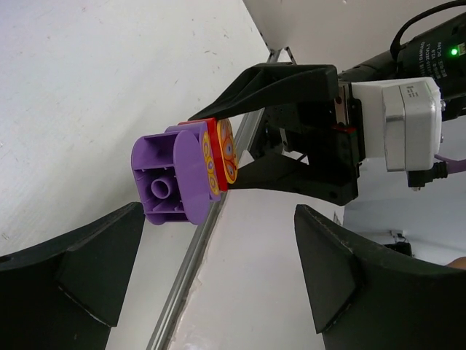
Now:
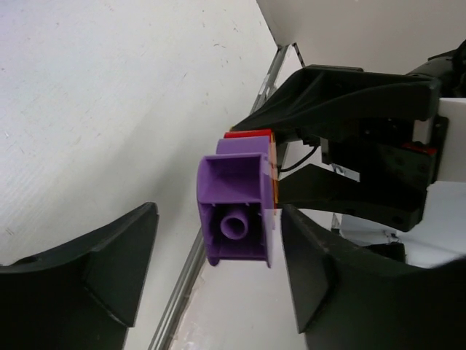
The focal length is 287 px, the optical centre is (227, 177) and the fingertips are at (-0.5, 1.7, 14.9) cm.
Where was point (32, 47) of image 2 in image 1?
[24, 60]
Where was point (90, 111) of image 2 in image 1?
[82, 119]
